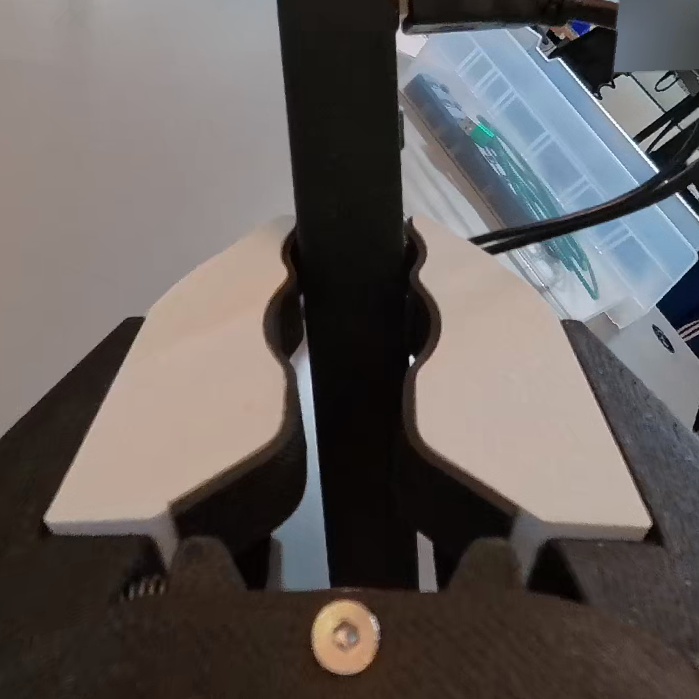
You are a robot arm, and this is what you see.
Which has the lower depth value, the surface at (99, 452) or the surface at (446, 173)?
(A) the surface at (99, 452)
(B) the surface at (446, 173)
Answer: (A) the surface at (99, 452)
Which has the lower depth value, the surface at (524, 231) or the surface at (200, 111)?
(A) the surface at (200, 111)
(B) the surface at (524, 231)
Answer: (B) the surface at (524, 231)
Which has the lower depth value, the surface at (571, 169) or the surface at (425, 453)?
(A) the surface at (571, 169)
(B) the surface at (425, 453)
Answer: (B) the surface at (425, 453)
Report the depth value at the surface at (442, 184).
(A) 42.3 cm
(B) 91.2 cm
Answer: (A) 42.3 cm
